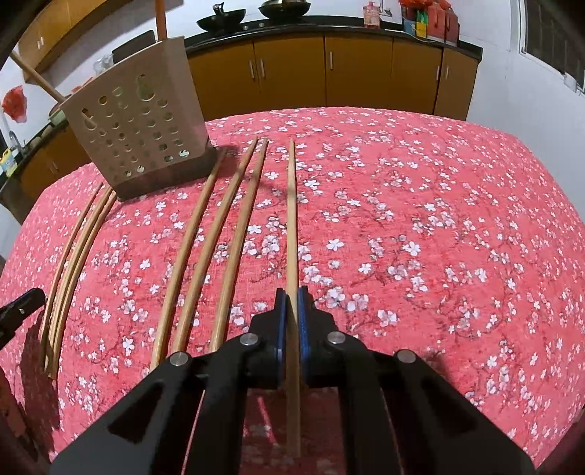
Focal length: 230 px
holder position in the image ... (138, 120)
pixel of the single chopstick ... (292, 205)
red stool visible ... Nope
